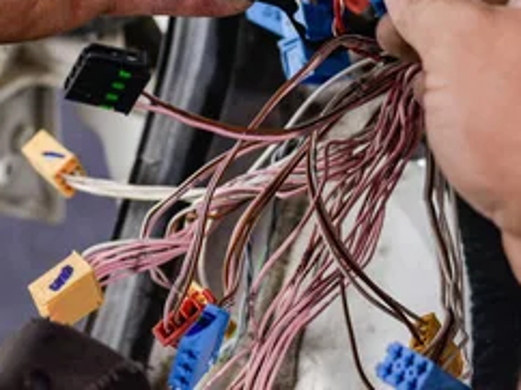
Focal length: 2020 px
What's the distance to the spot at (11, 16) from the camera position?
About 74.4 centimeters.
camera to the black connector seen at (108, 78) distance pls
About 70.9 centimeters.
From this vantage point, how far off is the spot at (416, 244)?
About 77.0 centimeters.
